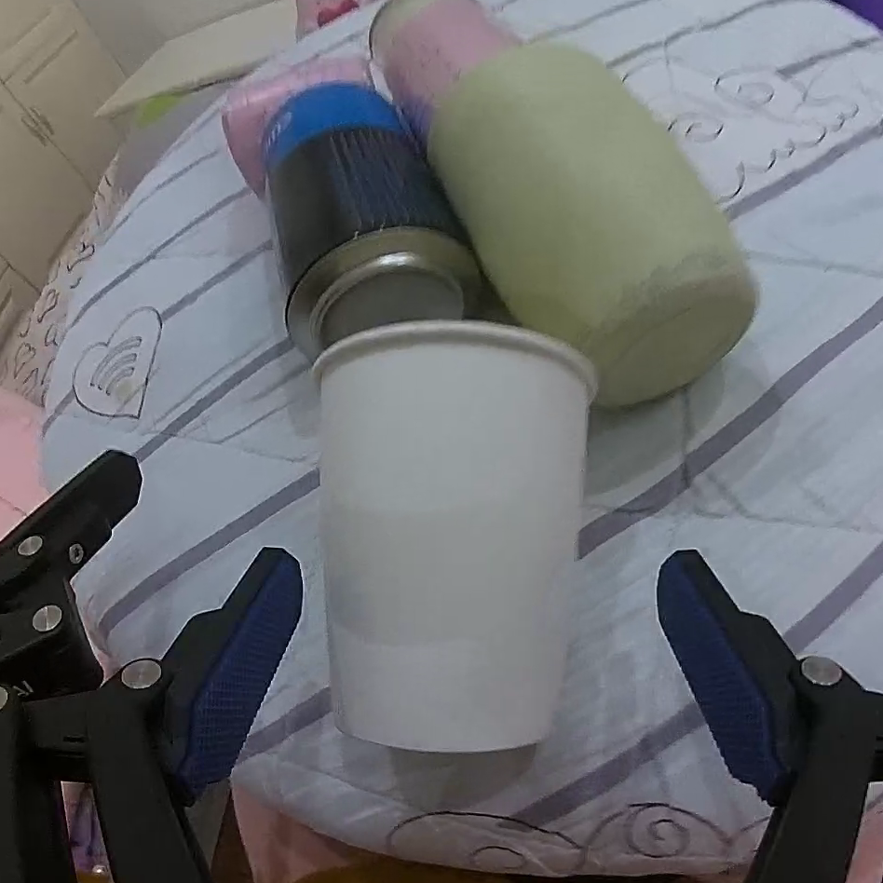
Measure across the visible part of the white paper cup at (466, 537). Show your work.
True span ≈ 5.7 cm
Edge pixels: (322, 537), (577, 537)
Span in pixels = 577 - 322 = 255 px
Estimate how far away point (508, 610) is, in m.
0.113
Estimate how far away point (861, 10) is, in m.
0.504
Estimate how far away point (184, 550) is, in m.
0.185
